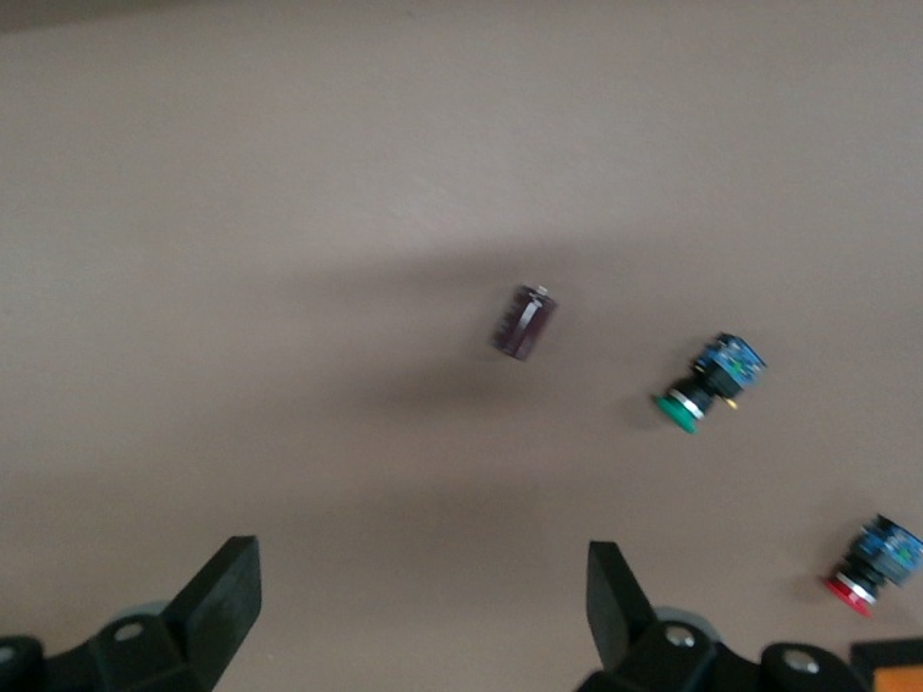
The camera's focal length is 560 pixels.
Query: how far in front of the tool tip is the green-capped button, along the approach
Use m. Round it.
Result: 0.26m
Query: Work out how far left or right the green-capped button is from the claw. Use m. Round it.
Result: right: 0.20m
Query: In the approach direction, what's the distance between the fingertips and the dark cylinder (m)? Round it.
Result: 0.26m
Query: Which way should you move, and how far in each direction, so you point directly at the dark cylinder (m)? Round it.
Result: right: 0.06m, then up: 0.05m
